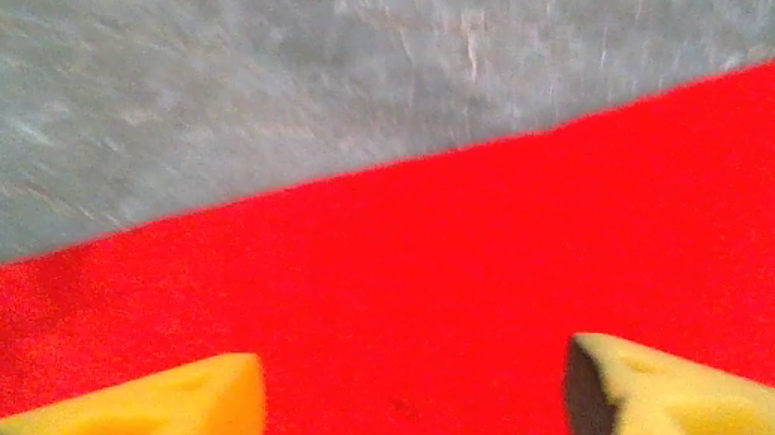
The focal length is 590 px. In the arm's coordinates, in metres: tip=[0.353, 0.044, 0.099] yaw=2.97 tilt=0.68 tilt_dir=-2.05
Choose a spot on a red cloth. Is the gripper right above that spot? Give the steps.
Red cloth: pixel (697, 222)
Spot straight below the gripper: (349, 320)
Gap right in the picture: about 0.117 m
Gap up in the picture: about 0.028 m
Picture right, in the arm's axes = (cos(yaw), sin(yaw)) = (cos(2.97), sin(2.97)) = (-0.985, 0.171)
Picture up, in the arm's axes = (-sin(yaw), cos(yaw)) = (-0.171, -0.985)
Move = gap right * picture right + gap up * picture up = 0.117 * (-0.985, 0.171) + 0.028 * (-0.171, -0.985) = (-0.120, -0.008) m
New position = tip + move = (0.353, 0.044) + (-0.120, -0.008) = (0.233, 0.036) m
Distance to move = sqrt((-0.120)^2 + (-0.008)^2) = 0.120 m
Lined up (within 0.02 m)? 0.120 >= 0.02, so no
